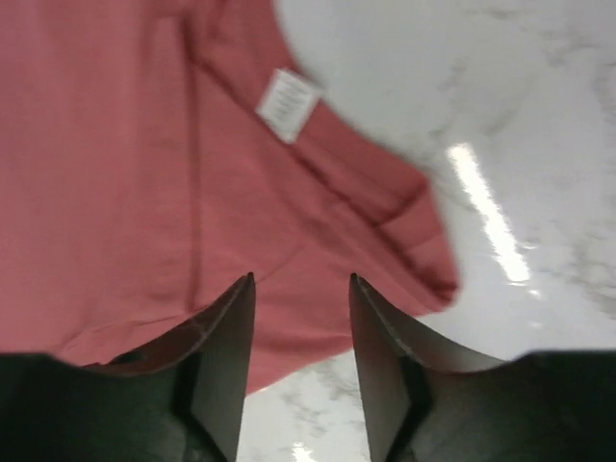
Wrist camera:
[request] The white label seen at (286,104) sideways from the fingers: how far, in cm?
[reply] 0.9 cm to the left
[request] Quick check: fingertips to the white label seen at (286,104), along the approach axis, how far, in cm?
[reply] 11.2 cm
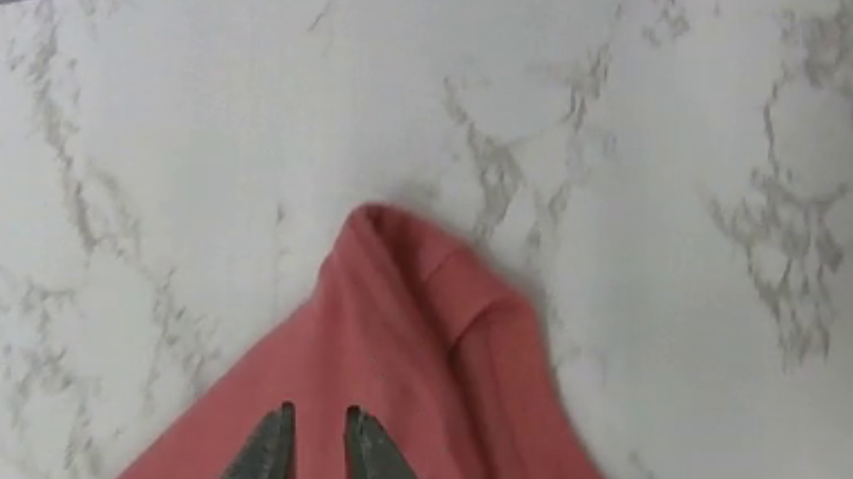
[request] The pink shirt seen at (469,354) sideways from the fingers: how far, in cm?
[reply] 4.3 cm to the right
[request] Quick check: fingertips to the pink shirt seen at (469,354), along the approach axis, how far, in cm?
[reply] 7.3 cm
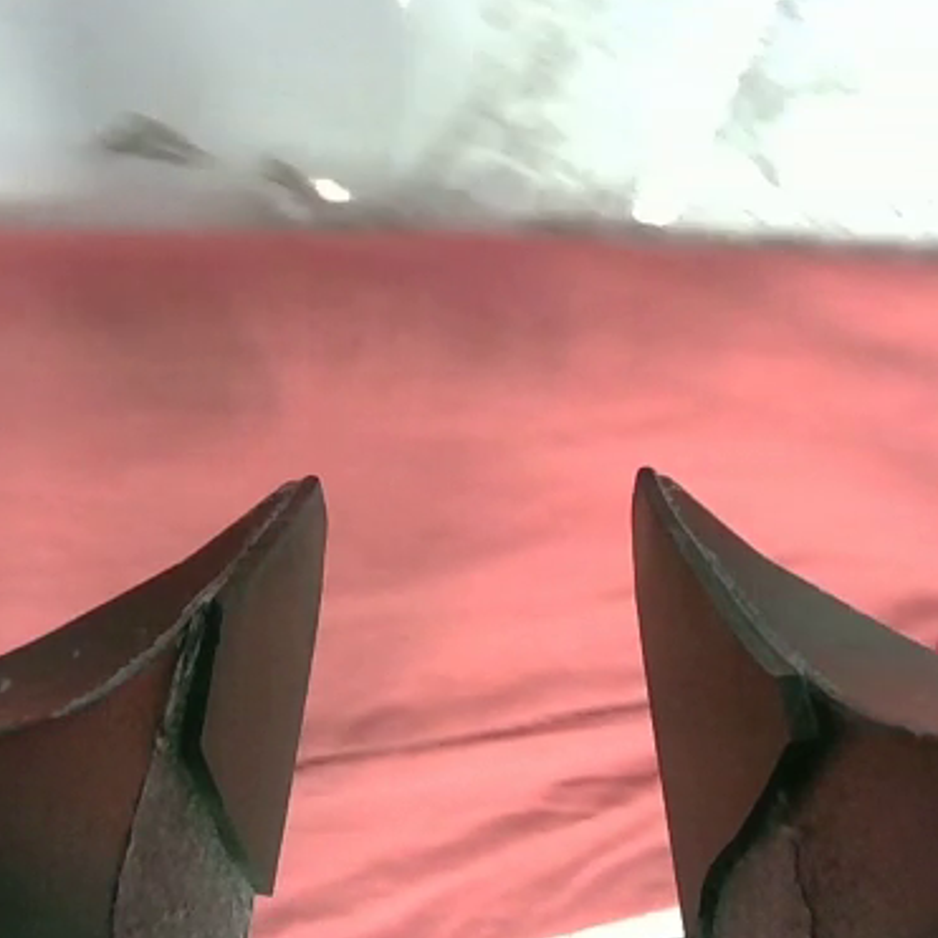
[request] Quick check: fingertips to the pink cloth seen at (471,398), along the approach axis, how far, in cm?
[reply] 3.0 cm
